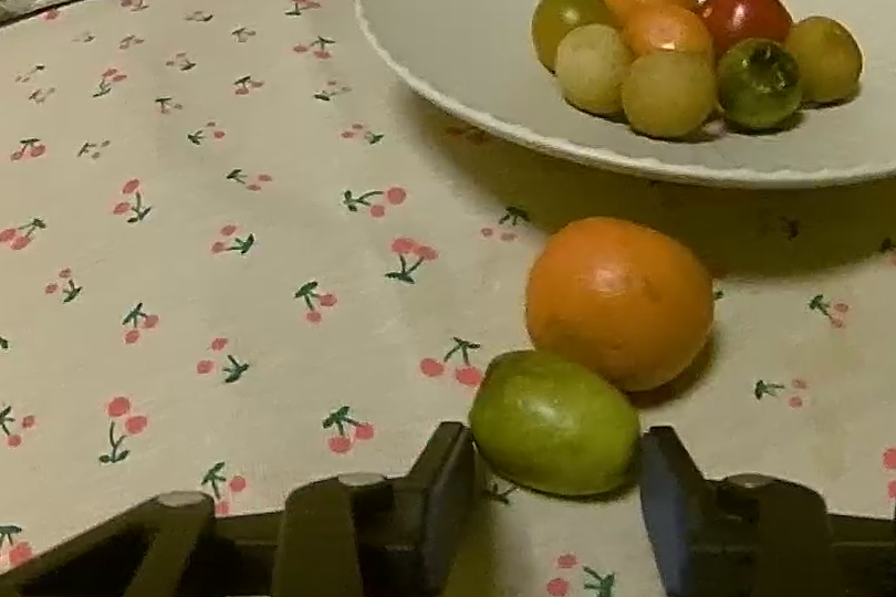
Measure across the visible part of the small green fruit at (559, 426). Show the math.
Actual size ≈ 2.6 cm
Opposite edges: (533, 491), (583, 367)
Apparent size = sqrt((583 - 533)^2 + (491 - 367)^2) = 134 px
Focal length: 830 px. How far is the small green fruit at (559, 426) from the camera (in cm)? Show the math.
Depth = focal length * actual size / apparent size = 830 * 2.6 / 134 = 16.1 cm
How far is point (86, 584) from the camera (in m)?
0.075
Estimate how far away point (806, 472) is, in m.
0.169
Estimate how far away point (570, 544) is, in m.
0.155
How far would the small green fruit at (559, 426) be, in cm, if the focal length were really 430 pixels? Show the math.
Depth = focal length * actual size / apparent size = 430 * 2.6 / 134 = 8.3 cm
